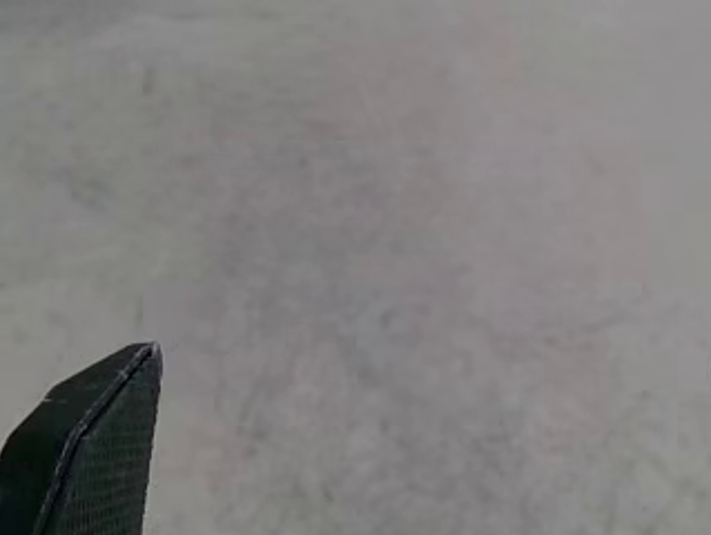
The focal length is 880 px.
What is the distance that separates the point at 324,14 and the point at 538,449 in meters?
0.17

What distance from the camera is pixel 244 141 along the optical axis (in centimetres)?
25.2

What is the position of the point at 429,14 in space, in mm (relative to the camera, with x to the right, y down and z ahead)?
(24, -83, 287)

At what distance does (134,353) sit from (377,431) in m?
0.10

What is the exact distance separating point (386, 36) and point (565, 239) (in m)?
0.10

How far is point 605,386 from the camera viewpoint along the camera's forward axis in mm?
191

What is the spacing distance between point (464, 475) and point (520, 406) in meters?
0.02

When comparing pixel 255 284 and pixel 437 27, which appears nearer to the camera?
pixel 255 284

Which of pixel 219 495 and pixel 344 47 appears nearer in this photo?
pixel 219 495

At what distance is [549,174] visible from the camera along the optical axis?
233 mm

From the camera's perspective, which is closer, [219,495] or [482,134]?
[219,495]

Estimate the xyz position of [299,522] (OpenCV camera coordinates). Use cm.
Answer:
(-1.1, 5.0, 17.5)

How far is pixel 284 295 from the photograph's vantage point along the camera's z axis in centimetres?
21.3

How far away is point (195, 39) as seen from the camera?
11.38 inches

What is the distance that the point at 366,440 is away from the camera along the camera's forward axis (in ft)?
0.61

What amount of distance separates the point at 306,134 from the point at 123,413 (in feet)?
0.55

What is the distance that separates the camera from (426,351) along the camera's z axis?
200mm

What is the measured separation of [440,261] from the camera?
217 millimetres

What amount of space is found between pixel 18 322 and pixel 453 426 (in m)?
0.11

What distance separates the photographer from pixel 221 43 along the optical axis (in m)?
0.29

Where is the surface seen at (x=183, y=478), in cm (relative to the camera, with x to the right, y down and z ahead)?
(-3.5, 4.4, 18.3)
